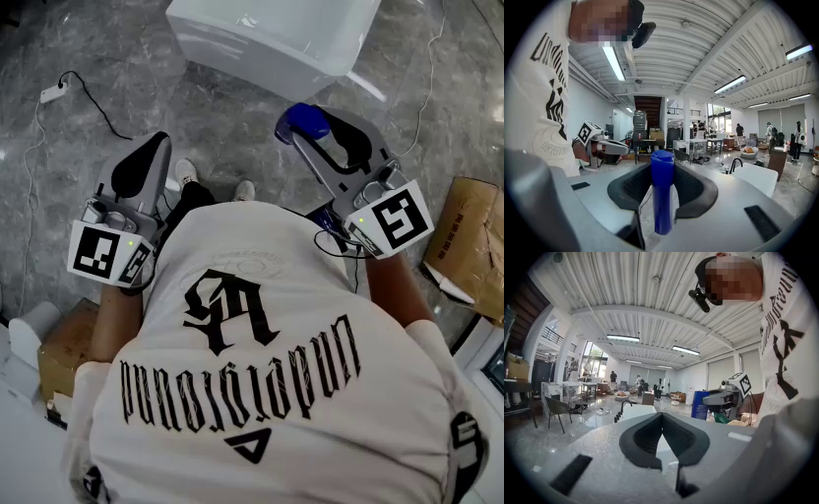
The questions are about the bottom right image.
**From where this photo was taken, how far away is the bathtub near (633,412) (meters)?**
1.75 m

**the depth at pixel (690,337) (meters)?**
2.44 m

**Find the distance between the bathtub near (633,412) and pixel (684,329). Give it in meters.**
2.86 m

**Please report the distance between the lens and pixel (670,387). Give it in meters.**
6.16 m

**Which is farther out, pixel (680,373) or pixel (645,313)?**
Pixel (680,373)

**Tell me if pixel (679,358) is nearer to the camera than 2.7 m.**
No

